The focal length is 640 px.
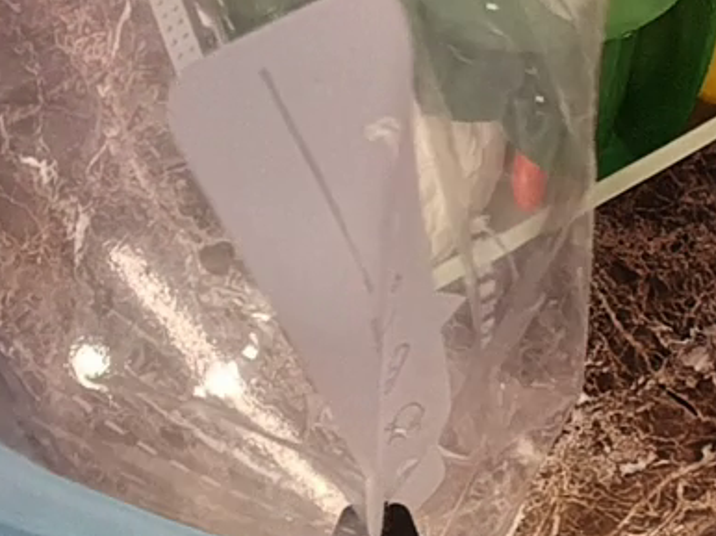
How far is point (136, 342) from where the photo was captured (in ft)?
0.934

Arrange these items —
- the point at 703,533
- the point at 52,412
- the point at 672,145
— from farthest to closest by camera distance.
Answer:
the point at 52,412
the point at 703,533
the point at 672,145

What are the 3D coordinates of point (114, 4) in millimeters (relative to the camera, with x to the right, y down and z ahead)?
(-136, -142, 311)

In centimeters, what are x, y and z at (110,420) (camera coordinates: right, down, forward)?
(-11.8, 7.4, 28.3)

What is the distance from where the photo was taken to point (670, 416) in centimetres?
23.4

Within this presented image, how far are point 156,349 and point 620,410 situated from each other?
0.203 meters

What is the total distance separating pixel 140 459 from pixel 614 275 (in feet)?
0.737

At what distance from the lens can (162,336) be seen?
28.2 centimetres

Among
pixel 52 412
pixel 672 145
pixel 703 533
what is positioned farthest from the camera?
pixel 52 412

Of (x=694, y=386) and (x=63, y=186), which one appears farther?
(x=63, y=186)

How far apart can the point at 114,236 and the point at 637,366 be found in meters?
0.244

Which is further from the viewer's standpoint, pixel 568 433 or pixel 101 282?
pixel 101 282

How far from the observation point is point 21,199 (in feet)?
1.017

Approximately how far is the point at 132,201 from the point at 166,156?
0.027 m

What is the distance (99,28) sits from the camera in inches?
12.25

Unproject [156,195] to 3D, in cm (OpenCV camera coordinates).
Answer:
(-9.6, -3.3, 29.1)

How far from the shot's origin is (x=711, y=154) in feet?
0.786

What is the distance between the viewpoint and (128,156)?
0.297m

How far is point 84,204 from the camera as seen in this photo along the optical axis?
11.80 inches

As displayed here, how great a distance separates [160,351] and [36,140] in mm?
140

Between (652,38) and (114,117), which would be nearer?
(652,38)

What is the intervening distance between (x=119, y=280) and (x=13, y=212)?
8.3 centimetres

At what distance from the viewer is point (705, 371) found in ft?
0.763
